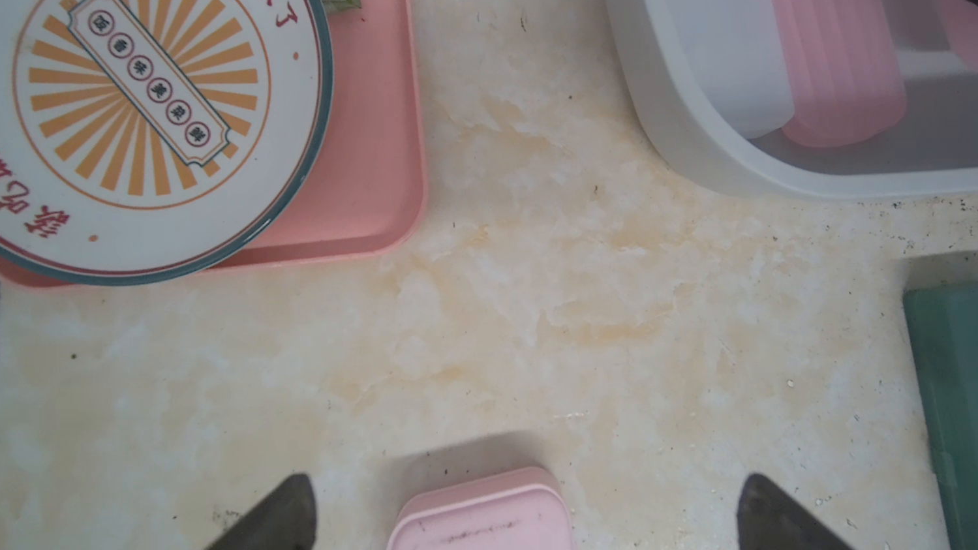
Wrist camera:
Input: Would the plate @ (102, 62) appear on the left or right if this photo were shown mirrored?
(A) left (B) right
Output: B
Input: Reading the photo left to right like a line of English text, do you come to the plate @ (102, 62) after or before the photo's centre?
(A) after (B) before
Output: B
